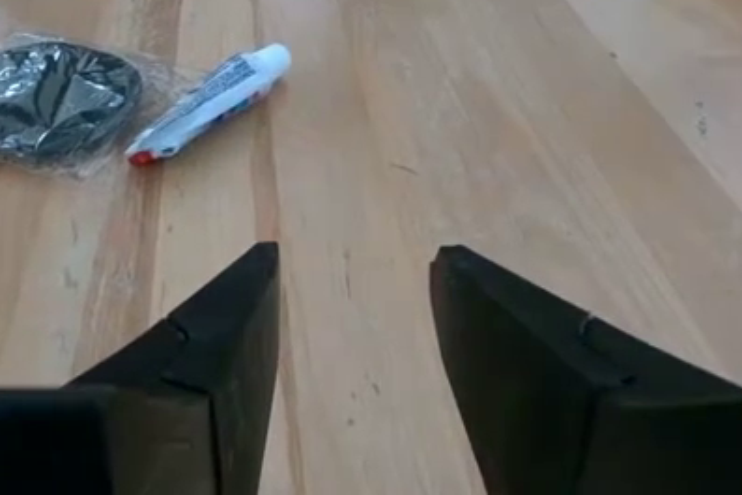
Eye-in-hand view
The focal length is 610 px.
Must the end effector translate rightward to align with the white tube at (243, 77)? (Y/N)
N
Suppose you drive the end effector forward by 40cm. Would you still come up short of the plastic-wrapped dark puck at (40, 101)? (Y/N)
N
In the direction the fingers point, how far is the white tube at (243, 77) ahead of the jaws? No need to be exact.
17cm
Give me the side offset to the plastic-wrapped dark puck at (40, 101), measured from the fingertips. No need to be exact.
12cm left
